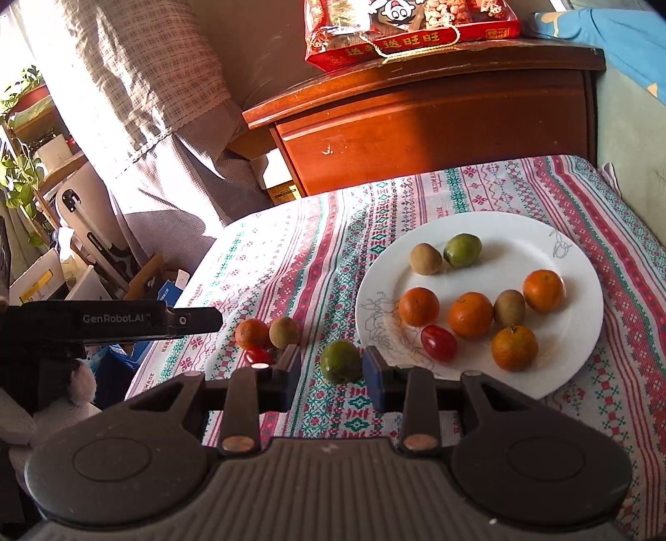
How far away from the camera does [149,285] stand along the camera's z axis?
0.605 meters

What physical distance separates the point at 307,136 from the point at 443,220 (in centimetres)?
22.5

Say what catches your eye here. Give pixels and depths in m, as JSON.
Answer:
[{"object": "curtain", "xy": [145, 104], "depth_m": 0.449}, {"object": "white plate", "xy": [574, 250], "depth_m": 0.202}, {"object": "green fruit", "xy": [340, 361], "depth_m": 0.211}, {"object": "orange", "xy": [252, 333], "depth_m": 0.268}, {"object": "cherry tomato", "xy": [439, 342], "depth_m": 0.194}]

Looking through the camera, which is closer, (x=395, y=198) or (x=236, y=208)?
(x=395, y=198)

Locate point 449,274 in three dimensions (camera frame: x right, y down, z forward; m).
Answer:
(0.104, -0.005, 0.255)

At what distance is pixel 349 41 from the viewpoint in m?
0.443

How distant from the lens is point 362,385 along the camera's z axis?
21.6 cm

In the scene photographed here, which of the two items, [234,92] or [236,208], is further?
[234,92]

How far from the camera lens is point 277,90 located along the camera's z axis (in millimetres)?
730

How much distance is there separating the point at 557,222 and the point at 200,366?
0.393 m

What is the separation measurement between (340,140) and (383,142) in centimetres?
5.9

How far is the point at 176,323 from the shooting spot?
17.2 cm

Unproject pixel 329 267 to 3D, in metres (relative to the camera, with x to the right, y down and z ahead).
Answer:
(0.001, -0.013, 0.327)

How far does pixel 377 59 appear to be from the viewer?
0.448 metres

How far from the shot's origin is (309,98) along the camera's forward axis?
0.339 metres

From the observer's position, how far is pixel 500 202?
0.995 feet

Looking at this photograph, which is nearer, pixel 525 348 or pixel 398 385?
pixel 398 385

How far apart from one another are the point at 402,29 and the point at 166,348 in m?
0.609
